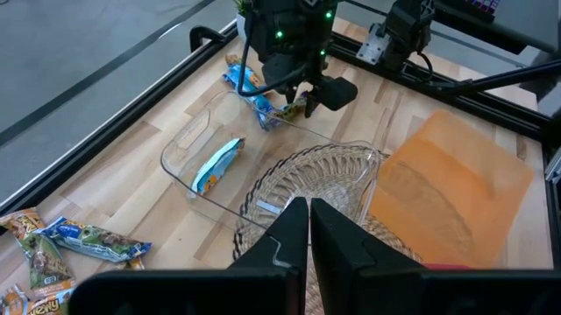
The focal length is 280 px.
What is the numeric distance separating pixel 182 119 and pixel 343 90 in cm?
28.7

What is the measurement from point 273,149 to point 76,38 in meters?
2.075

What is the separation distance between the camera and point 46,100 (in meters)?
1.549

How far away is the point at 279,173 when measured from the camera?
1.542 ft

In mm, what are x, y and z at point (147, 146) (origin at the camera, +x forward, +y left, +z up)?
(472, 226, 23)

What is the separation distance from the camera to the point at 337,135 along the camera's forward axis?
21.33 inches

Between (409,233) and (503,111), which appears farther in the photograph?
(503,111)

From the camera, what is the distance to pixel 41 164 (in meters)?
1.333

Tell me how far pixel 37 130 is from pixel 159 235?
1.526 metres

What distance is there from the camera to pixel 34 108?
4.952ft

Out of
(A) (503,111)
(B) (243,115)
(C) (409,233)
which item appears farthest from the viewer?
(A) (503,111)

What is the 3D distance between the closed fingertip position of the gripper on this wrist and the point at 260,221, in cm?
32.0

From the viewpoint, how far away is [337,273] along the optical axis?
7.0cm

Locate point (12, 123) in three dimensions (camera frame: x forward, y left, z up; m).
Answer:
(1.442, 1.386, 0.188)

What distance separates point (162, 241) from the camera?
1.278 feet

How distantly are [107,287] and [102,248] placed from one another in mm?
394

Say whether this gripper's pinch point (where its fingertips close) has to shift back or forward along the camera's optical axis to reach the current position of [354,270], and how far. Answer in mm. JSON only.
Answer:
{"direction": "back", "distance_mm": 52}

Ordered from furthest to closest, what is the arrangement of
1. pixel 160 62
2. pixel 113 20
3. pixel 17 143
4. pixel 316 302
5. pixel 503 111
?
pixel 113 20 > pixel 160 62 > pixel 17 143 > pixel 503 111 > pixel 316 302

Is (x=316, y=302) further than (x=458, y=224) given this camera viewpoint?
No

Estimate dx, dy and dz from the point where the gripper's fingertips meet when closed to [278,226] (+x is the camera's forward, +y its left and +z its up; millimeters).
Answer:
(-29, 11, 0)

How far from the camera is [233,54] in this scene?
25.06 inches

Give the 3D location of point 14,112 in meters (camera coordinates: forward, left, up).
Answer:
(1.480, 1.414, 0.253)

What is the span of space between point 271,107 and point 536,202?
51.5 cm

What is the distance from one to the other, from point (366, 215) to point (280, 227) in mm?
398

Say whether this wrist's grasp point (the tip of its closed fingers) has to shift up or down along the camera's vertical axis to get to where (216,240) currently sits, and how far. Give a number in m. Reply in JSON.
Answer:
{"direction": "down", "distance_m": 0.094}

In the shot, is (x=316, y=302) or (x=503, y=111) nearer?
(x=316, y=302)

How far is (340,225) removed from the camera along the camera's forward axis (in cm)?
8.0
